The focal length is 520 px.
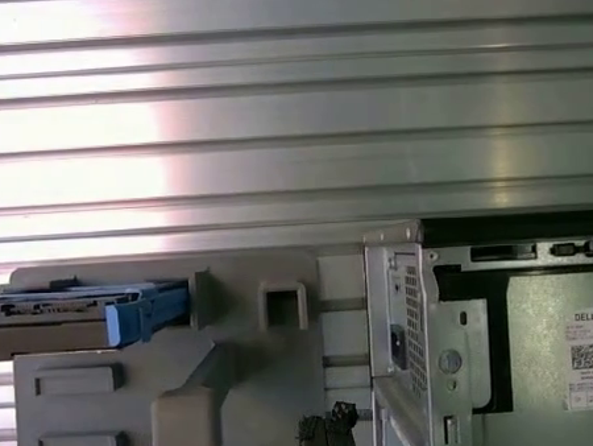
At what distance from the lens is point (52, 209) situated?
375mm

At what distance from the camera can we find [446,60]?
38.3cm

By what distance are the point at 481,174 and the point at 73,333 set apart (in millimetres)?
291

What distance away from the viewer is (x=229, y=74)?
1.249ft

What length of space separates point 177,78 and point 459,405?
0.959ft

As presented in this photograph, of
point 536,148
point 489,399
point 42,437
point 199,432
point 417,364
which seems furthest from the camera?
point 536,148

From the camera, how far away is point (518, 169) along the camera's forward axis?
37.9 centimetres

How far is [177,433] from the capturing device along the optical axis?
0.225 meters

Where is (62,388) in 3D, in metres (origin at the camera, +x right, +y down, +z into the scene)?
(-0.161, 0.114, 0.352)

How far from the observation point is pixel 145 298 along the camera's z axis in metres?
0.245

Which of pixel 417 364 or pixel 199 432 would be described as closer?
pixel 199 432

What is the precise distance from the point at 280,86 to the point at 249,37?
0.138 ft

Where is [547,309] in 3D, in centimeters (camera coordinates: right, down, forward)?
(10.5, 3.6, 21.6)

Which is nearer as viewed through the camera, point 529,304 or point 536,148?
point 529,304

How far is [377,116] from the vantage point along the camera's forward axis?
0.380 metres

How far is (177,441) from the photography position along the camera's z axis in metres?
0.224

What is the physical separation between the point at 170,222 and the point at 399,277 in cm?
16.7

